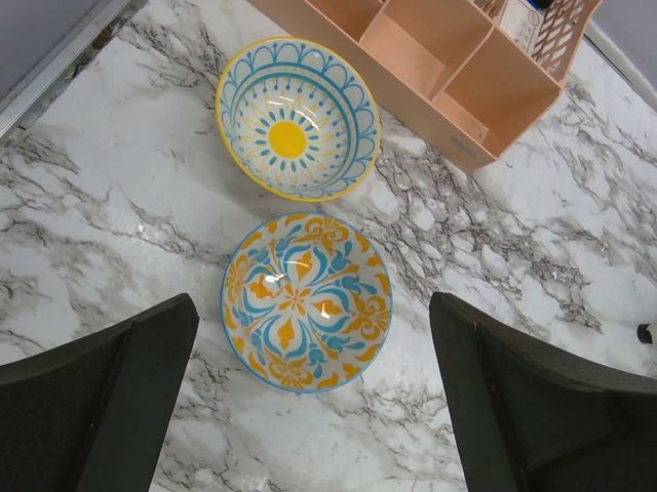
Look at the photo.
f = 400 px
In camera coordinates, the orange-and-blue floral bowl at (306,300) has a depth of twelve inches.
In camera coordinates, the point at (142,257) has a depth of eleven inches.
In camera coordinates, the point at (117,342) has a depth of four inches.
In camera coordinates, the point at (462,277) has a depth of fifteen inches.
In camera coordinates, the point at (446,96) has a depth of sixteen inches.
In camera coordinates, the point at (531,376) has a depth of three inches.
The z-distance from the camera to the point at (118,302) is eleven inches.
The camera is separated from the point at (230,233) by twelve inches.
